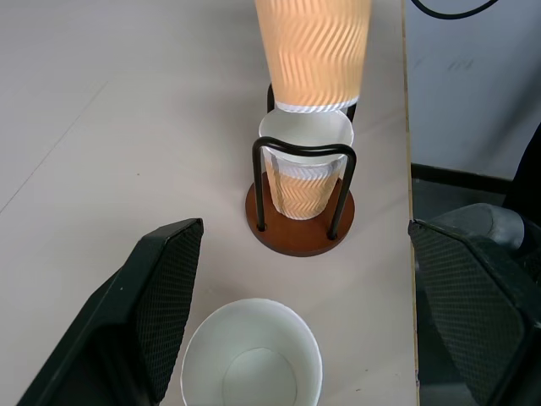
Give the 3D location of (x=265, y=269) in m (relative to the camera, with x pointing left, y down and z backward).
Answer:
(0.004, 0.058, -0.295)

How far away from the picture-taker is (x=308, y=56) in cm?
18.5

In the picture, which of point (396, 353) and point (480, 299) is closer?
point (480, 299)

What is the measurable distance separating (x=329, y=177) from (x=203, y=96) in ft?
0.799

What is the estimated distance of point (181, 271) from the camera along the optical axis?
0.084 metres

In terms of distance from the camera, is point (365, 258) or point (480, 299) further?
point (365, 258)

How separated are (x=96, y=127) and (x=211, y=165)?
161 millimetres

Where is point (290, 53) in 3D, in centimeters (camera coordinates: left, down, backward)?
(-1.1, -8.5, -18.8)

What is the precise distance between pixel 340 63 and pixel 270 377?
0.219 m

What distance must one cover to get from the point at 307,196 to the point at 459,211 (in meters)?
0.354

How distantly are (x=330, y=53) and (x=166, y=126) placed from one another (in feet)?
0.867

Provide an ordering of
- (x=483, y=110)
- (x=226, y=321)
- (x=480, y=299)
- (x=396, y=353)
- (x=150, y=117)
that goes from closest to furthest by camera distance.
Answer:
(x=480, y=299) → (x=226, y=321) → (x=396, y=353) → (x=150, y=117) → (x=483, y=110)

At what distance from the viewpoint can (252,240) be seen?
0.311 meters

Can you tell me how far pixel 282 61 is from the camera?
0.635ft

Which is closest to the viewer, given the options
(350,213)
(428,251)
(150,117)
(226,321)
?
(428,251)

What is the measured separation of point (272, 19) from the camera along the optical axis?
18.0cm

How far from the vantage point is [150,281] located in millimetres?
66

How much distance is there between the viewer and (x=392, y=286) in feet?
0.933

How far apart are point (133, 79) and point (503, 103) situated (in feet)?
2.926

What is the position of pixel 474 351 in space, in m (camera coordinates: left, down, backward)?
(-0.045, 0.032, -0.072)

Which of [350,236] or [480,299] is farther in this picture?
[350,236]

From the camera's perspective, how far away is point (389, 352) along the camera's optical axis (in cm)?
25.6

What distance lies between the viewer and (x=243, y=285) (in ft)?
0.942
